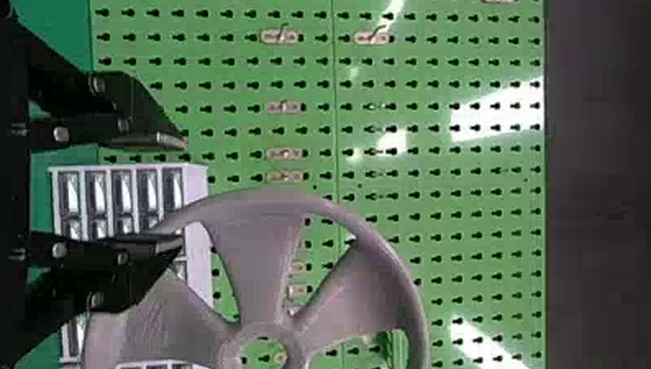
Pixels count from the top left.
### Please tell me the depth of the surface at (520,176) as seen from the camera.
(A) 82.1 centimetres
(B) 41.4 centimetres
(A)

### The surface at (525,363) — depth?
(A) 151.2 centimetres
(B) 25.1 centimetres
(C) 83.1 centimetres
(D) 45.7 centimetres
(C)

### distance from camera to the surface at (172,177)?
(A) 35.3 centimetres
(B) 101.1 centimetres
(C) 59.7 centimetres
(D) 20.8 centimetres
(C)

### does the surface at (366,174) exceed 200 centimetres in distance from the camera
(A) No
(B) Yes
(A)

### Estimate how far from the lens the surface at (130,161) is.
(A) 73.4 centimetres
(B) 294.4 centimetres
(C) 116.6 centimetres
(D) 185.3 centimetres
(A)

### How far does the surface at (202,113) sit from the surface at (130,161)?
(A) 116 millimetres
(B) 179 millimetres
(B)

